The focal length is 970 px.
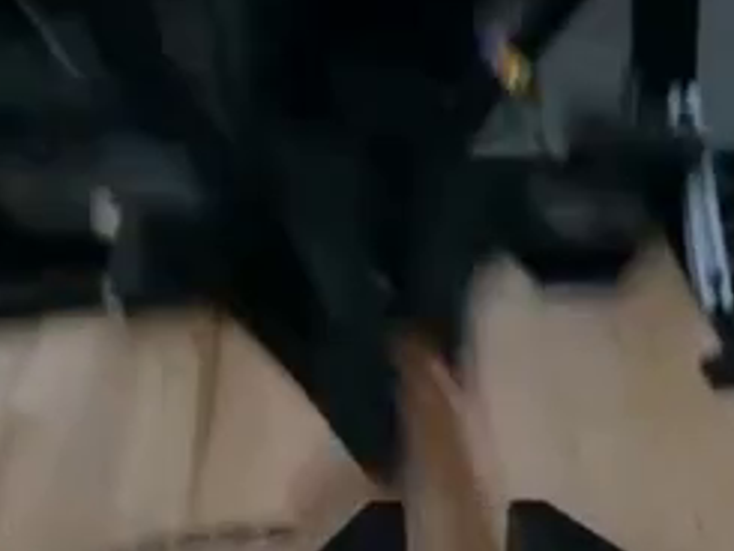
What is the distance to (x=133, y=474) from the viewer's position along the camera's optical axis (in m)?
0.60

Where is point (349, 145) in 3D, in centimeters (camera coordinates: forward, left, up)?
(23.7, 0.4, 3.0)

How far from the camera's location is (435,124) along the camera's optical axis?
243mm

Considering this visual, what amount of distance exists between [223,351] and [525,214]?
48.7cm

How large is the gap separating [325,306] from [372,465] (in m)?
0.04

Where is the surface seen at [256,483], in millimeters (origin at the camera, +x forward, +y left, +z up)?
(580, 67, -127)

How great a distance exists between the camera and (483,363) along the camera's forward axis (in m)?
0.65

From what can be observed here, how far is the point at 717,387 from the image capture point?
0.59 m

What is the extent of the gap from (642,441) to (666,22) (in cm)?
29.3

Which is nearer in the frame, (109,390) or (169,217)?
(169,217)

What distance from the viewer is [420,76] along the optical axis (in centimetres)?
24.2

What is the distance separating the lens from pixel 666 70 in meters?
0.69

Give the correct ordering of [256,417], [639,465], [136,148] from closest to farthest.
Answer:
[136,148] < [639,465] < [256,417]

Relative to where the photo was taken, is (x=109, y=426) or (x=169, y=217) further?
(x=109, y=426)

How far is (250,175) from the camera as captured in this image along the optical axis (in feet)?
0.73

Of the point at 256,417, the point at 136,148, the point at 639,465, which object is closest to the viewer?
the point at 136,148

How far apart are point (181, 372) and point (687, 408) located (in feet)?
1.13

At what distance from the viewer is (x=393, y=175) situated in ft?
0.79

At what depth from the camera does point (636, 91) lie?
70.3 cm

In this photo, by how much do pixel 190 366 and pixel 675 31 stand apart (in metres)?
0.41

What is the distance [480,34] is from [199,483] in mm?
416

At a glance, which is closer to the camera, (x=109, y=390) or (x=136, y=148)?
(x=136, y=148)

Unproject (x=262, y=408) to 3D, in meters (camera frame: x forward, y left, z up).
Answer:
(0.643, 0.070, -0.089)
